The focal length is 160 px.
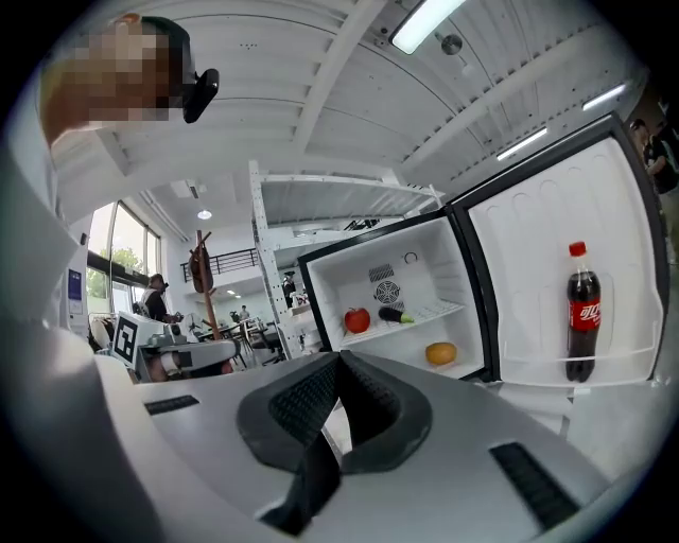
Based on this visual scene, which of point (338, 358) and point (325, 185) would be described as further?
point (325, 185)

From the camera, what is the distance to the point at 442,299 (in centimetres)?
49.8

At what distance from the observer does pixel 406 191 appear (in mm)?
1433

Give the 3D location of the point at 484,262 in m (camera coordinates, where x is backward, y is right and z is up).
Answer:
(-0.273, 0.303, 0.021)

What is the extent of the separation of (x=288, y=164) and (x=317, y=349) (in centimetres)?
182.4

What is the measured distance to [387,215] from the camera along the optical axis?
79.40 inches

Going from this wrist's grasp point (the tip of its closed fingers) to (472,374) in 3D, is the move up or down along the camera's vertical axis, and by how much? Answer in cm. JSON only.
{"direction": "down", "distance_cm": 22.6}

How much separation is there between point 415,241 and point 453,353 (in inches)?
14.70

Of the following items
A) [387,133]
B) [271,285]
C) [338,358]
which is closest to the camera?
[338,358]

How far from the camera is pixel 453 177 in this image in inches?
127.03

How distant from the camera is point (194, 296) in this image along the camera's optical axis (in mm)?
4841

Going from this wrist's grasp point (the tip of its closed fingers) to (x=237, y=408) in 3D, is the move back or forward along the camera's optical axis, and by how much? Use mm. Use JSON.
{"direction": "back", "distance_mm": 68}

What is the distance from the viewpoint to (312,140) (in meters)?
1.615

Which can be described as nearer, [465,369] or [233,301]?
[465,369]

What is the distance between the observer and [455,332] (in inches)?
17.57

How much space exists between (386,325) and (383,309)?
0.064 metres

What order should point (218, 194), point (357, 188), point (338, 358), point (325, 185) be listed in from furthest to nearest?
1. point (218, 194)
2. point (357, 188)
3. point (325, 185)
4. point (338, 358)

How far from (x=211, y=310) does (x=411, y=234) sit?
1006mm

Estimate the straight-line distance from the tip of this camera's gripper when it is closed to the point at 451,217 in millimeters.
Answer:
392

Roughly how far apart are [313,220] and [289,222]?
0.245m

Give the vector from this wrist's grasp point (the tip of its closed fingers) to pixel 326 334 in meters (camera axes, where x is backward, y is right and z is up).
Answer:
(-0.282, -0.029, -0.104)

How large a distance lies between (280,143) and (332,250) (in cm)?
188.8

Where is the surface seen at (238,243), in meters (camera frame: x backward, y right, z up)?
(-5.496, -3.914, 1.109)

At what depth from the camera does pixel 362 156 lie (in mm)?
2035

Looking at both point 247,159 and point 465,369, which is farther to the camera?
point 247,159

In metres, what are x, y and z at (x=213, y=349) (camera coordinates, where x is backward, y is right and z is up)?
(-0.159, -0.158, -0.096)

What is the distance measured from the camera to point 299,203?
3.774ft
